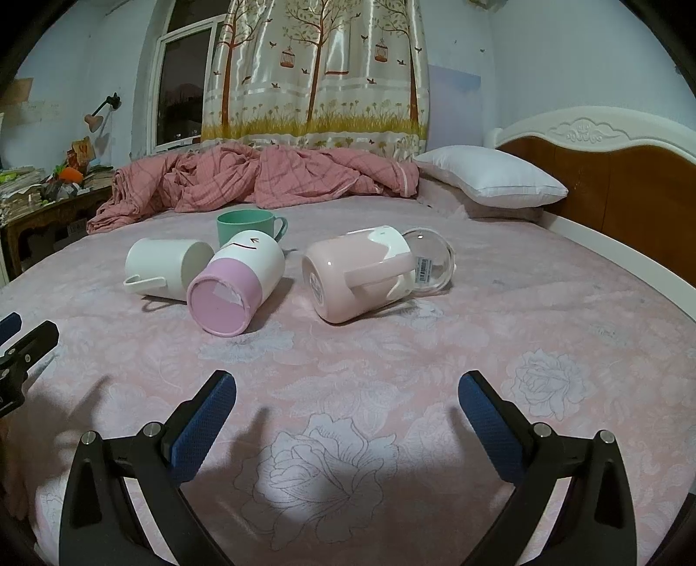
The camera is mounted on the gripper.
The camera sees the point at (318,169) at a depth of one hundred four centimetres.
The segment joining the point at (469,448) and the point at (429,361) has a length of eight centimetres.
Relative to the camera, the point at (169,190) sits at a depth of ninety-four centimetres.
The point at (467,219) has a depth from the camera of seventy-nine centimetres.
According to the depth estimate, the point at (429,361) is nineteen centimetres from the camera.
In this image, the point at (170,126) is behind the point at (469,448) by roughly one hundred ten centimetres.
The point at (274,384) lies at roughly seventeen centimetres from the camera.
